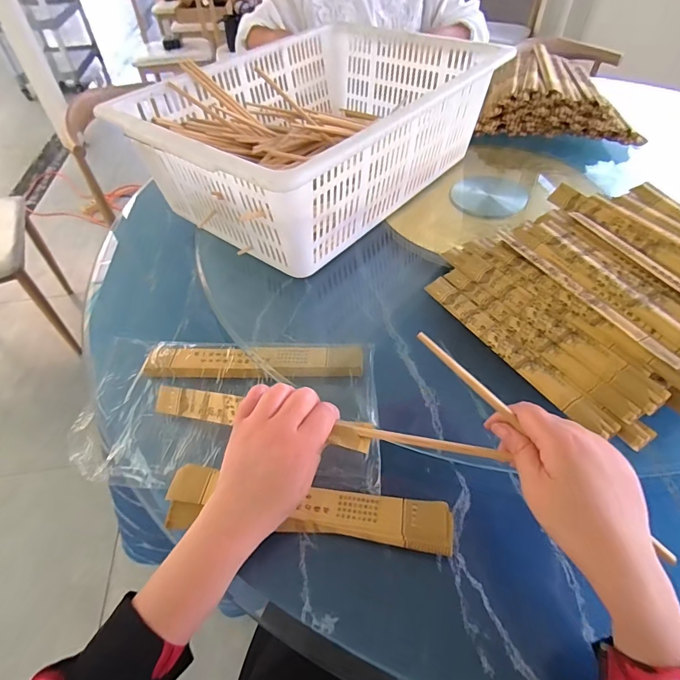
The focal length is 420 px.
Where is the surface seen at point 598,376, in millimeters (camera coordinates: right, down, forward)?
(255, 36, 412)

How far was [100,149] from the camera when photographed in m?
2.07

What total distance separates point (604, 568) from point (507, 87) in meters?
0.78

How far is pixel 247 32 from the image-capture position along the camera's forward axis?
0.99m

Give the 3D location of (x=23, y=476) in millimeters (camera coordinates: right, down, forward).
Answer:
(-912, 393, 1197)

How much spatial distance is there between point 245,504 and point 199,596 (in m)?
0.08

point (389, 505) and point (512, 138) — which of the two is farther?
point (512, 138)

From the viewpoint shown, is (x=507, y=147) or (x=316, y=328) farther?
(x=507, y=147)

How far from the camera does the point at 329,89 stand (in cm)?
80.1

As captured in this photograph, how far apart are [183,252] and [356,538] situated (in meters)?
0.49

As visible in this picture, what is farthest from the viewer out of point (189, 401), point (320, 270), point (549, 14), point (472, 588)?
point (549, 14)

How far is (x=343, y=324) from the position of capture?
641 millimetres

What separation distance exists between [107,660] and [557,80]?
3.248ft

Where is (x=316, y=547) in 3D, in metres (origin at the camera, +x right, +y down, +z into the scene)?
(-0.022, 0.188, 0.377)

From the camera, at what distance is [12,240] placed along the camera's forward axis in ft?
3.80

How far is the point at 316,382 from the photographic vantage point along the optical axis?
1.548 feet

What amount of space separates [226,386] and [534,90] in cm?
71.5

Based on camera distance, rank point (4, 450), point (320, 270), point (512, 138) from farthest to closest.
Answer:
1. point (4, 450)
2. point (512, 138)
3. point (320, 270)

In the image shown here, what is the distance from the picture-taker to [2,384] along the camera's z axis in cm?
134.4

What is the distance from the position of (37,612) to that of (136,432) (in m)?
0.81

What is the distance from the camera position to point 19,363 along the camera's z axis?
138.3 cm

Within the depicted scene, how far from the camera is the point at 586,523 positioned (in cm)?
27.5
